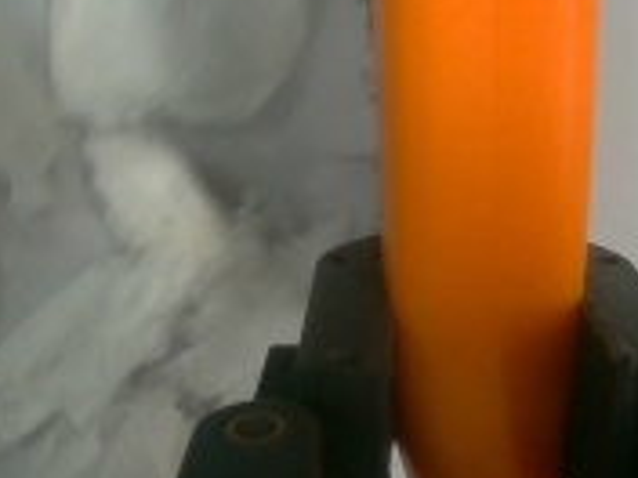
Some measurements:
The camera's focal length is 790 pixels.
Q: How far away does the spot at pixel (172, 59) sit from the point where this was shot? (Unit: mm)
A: Looks like 153 mm.
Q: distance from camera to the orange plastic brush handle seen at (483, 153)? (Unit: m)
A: Close to 0.080 m.
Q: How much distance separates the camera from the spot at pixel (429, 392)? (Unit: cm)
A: I'd say 8.8 cm.
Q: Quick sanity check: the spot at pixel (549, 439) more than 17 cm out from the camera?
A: no
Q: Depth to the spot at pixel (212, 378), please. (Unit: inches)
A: Approximately 6.1 in.
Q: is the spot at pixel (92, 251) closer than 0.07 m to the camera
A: no
